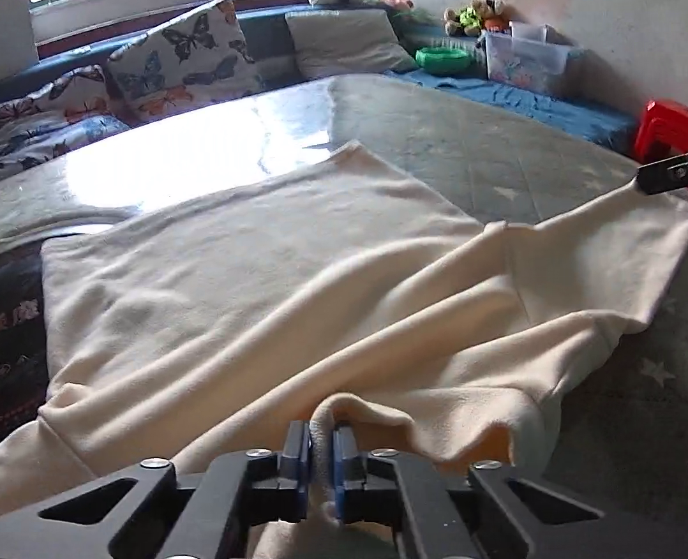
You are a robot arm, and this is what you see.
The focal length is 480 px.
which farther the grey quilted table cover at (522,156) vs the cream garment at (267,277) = The grey quilted table cover.
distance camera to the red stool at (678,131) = 52.5 inches.
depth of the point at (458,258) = 10.0 inches.
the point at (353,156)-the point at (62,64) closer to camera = The point at (353,156).
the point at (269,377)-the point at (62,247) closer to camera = The point at (269,377).
